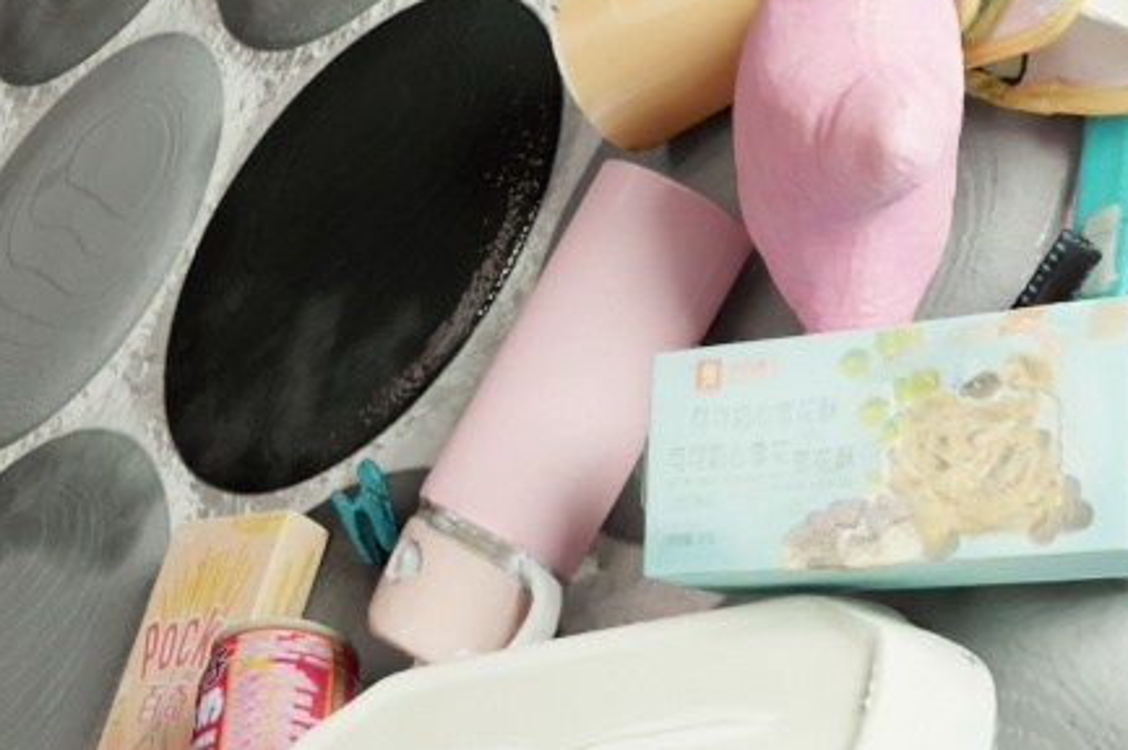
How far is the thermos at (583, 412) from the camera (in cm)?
87.9
